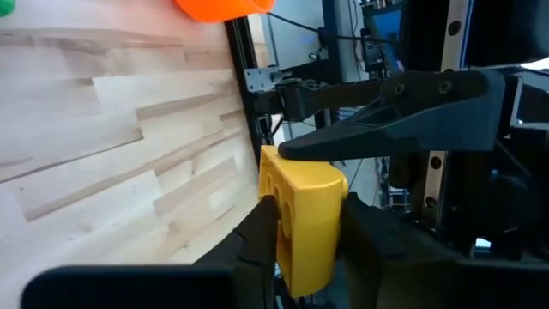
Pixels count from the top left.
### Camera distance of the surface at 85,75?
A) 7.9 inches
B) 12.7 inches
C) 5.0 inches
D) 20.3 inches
B) 12.7 inches

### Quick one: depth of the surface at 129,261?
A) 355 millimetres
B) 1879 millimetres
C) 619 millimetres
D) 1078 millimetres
A) 355 millimetres

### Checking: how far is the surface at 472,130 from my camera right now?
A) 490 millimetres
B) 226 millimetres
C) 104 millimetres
C) 104 millimetres

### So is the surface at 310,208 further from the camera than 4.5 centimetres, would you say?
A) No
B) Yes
B) Yes

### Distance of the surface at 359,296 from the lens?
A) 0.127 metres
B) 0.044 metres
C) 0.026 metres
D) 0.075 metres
D) 0.075 metres

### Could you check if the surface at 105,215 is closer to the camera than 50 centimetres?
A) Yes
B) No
A) Yes

